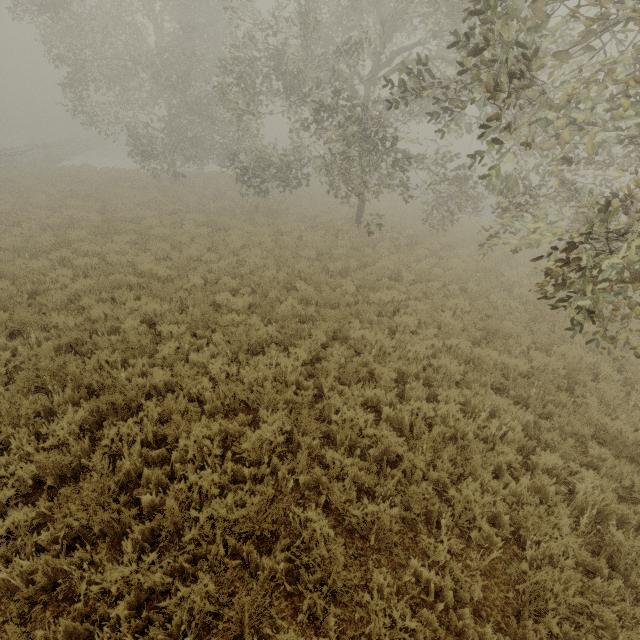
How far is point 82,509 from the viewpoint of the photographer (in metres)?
3.70

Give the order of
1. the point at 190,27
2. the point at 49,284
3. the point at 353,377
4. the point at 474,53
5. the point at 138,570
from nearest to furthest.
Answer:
the point at 138,570 → the point at 474,53 → the point at 353,377 → the point at 49,284 → the point at 190,27

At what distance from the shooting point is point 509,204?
9445 millimetres

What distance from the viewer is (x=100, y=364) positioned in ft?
21.3

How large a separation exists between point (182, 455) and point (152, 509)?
0.72m

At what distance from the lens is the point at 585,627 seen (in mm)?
3234

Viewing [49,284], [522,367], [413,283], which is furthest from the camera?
[413,283]

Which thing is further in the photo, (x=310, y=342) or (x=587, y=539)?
(x=310, y=342)

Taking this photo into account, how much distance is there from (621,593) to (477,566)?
1610 millimetres

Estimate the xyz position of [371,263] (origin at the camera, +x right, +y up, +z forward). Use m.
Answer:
(2.01, 2.21, 12.49)

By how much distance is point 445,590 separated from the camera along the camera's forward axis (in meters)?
3.49

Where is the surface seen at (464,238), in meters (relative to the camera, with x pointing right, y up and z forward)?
(7.58, 4.27, 16.78)

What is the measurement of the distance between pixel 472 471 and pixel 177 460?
4359 millimetres

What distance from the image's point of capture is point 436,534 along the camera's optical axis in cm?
414

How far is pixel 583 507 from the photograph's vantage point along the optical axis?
4.48m

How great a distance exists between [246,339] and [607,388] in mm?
7302

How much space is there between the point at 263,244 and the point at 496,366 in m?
9.04

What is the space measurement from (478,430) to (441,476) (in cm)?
133

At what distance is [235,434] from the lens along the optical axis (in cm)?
518

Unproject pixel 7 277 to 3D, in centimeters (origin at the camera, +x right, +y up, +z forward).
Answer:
(-833, 113, 853)

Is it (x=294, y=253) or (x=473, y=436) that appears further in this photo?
(x=294, y=253)

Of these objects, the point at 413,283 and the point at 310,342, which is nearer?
the point at 310,342

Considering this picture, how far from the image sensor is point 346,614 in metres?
3.39
